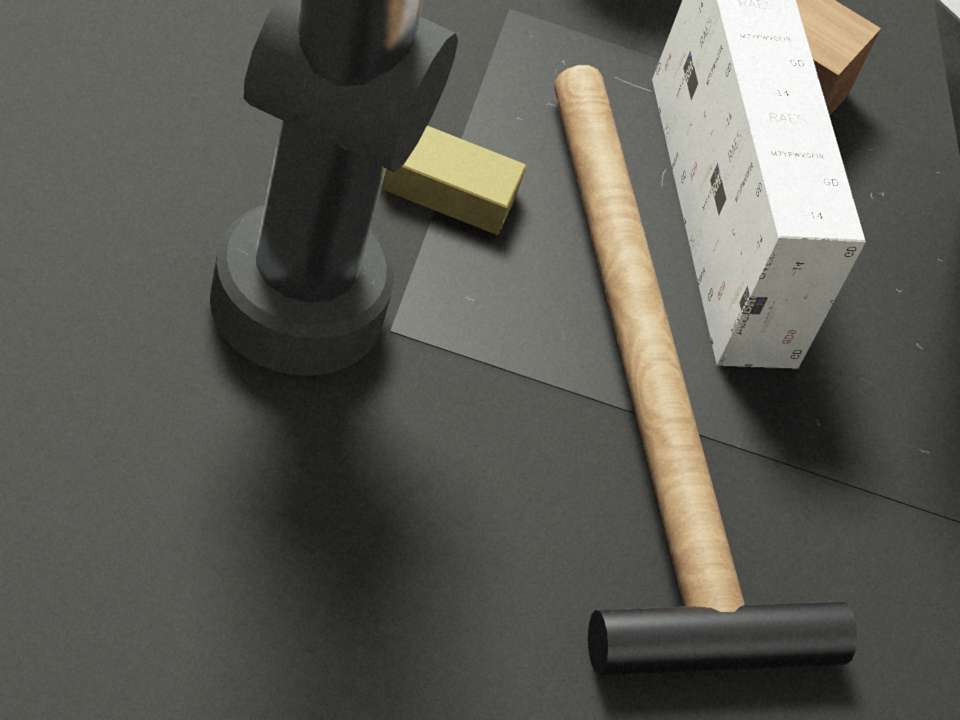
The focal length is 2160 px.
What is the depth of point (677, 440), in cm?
94.8
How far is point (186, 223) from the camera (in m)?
1.000
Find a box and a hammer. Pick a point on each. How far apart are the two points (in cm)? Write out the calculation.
Box: pixel (458, 180), depth: about 102.2 cm
Hammer: pixel (673, 451), depth: about 94.6 cm
Gap across the image: about 15.7 cm
Depth gap = 102.2 - 94.6 = 7.6 cm
Distance = sqrt(gap across the image^2 + depth gap^2) = sqrt(15.7^2 + 7.6^2) = 17.4 cm
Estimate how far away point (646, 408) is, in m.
0.963
